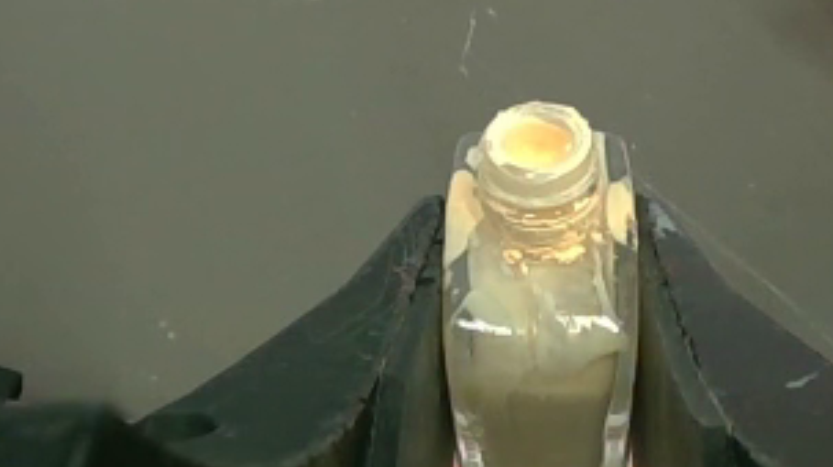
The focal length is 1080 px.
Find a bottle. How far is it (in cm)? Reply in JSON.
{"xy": [537, 221], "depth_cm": 11.0}
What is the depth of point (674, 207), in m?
0.391
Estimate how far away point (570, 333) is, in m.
0.097
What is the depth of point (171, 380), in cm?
32.1
